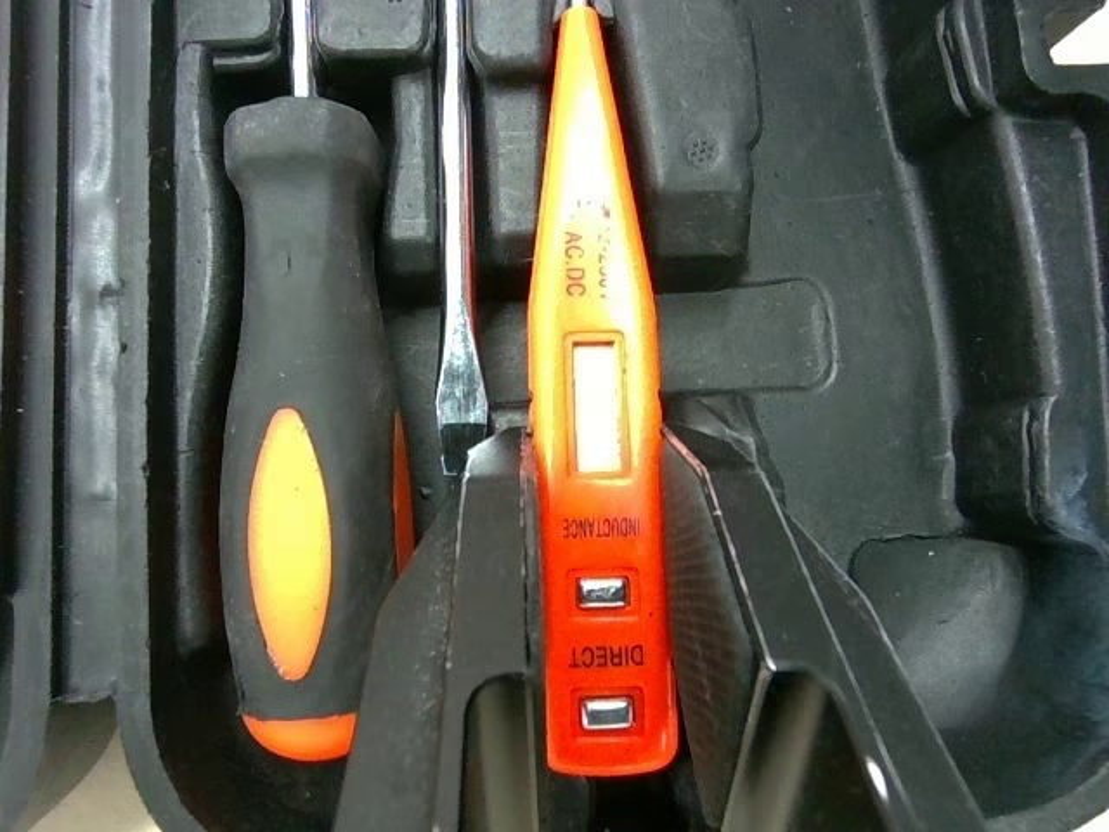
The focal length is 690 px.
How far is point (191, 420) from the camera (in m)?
0.096
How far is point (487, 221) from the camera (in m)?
0.105
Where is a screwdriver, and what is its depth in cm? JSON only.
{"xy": [314, 494], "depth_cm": 9.1}
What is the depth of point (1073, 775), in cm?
9.0
